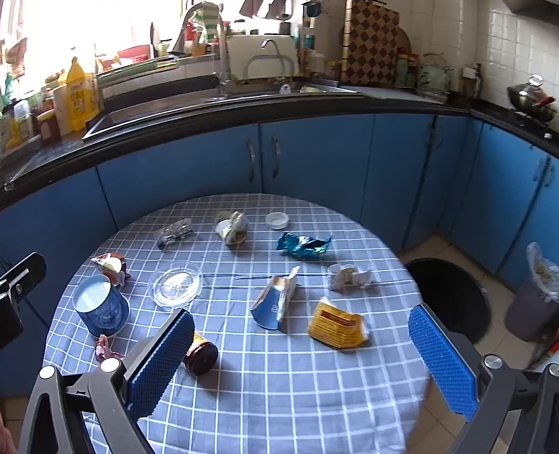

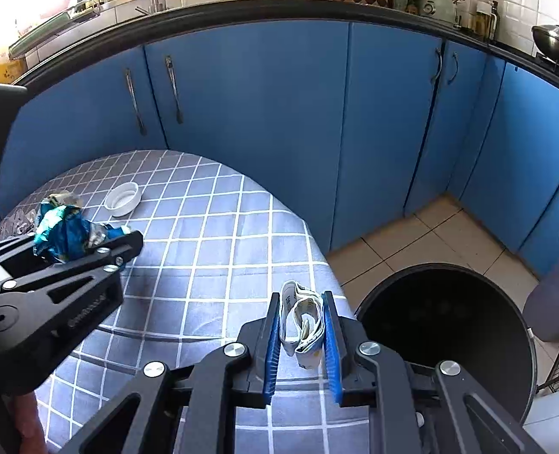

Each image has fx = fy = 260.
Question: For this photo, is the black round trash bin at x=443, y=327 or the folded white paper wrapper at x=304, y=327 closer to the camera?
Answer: the folded white paper wrapper

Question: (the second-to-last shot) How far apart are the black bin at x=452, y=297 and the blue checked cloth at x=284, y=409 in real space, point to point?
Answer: approximately 46.7 centimetres

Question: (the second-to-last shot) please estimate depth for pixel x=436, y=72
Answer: approximately 107.2 centimetres

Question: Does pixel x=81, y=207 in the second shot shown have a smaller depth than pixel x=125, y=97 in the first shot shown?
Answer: yes

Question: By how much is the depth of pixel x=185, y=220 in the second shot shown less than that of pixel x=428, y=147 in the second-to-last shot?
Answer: 70.9 centimetres

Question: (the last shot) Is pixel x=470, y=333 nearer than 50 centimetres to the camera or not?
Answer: yes

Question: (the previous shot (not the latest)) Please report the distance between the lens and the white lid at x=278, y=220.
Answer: approximately 48.8 centimetres

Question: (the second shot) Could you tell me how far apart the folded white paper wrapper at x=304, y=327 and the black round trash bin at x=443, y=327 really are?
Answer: approximately 30.2 centimetres

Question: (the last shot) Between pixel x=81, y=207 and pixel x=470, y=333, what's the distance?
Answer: approximately 50.0 centimetres

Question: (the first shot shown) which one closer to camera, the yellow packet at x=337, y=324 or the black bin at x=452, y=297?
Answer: the yellow packet

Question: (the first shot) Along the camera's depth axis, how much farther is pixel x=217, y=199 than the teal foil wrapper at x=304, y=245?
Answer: approximately 16.7 centimetres

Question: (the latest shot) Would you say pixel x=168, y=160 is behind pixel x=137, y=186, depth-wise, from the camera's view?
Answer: yes

